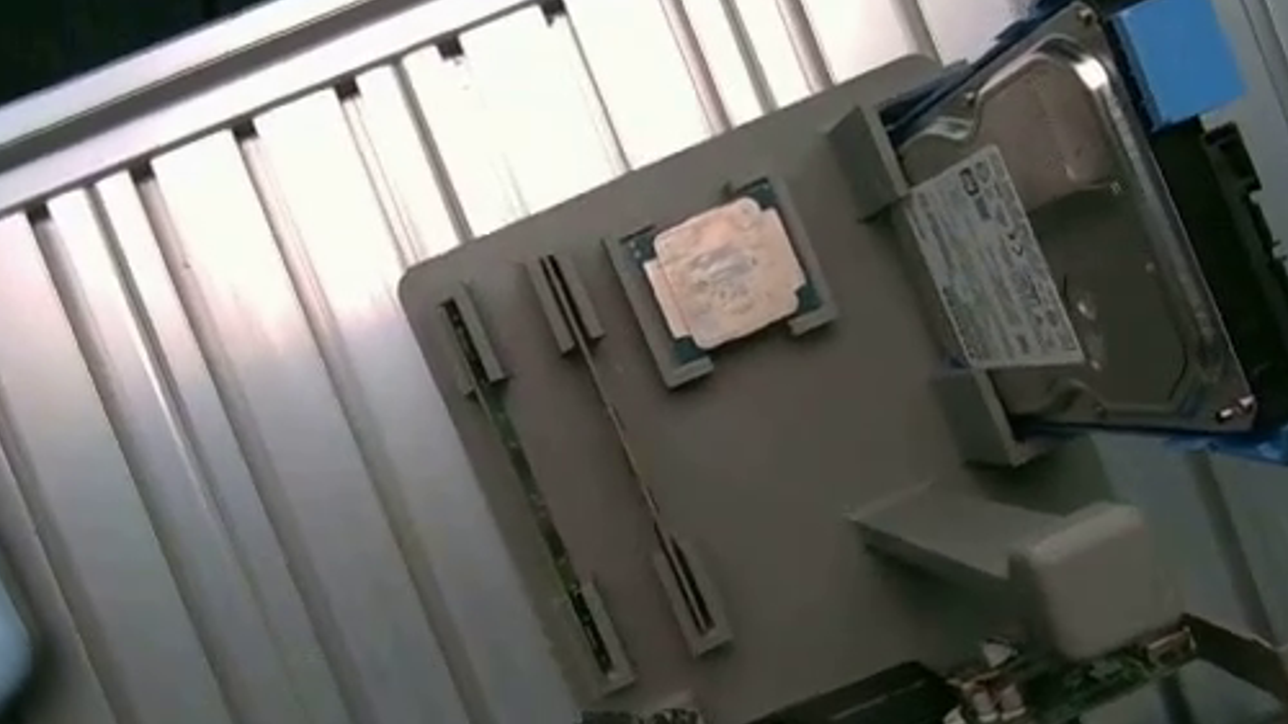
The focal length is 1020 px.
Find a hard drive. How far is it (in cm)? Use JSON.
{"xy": [1096, 246], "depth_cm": 23.8}
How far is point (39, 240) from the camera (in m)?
0.36
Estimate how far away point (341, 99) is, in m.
0.37
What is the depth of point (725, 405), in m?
0.36
